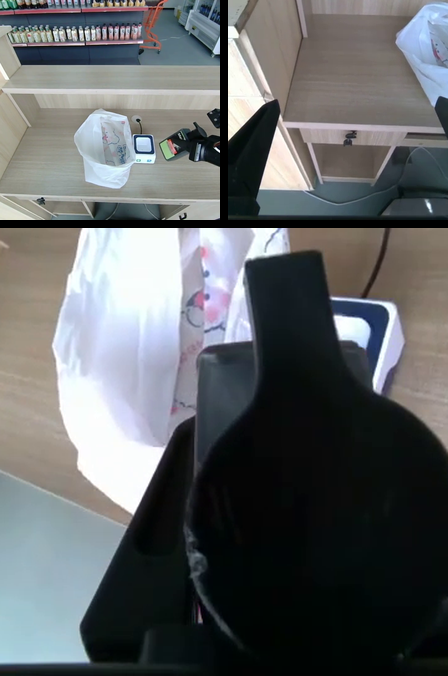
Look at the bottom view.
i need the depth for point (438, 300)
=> roughly 13.8 in
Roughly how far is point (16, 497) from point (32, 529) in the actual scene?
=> roughly 6.2 in
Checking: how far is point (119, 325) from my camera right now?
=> roughly 17.7 in
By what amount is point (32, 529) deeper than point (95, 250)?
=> roughly 39.1 in
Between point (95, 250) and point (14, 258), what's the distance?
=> roughly 11.7 in
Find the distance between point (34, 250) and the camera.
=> roughly 24.5 in
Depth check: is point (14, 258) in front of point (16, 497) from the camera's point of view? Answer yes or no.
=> yes
